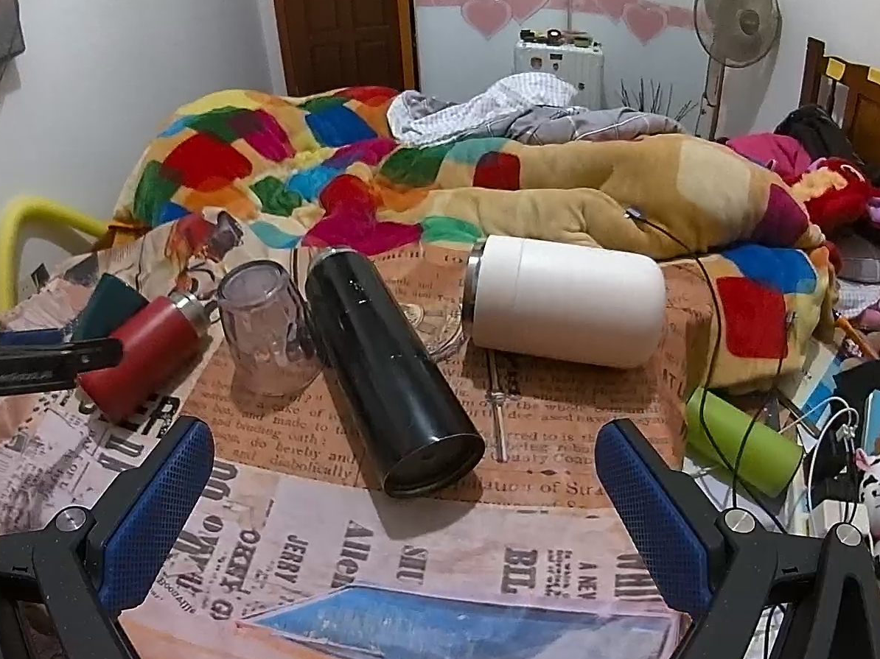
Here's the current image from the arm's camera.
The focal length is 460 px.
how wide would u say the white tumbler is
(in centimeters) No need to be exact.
Around 8 cm.

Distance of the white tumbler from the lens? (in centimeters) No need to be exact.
Around 28 cm.

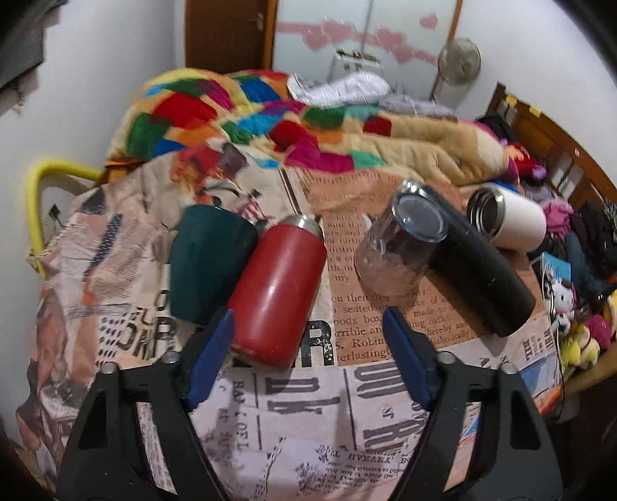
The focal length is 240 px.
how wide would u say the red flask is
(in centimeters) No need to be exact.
Around 6 cm.

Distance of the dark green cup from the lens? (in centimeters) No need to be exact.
Around 16 cm.

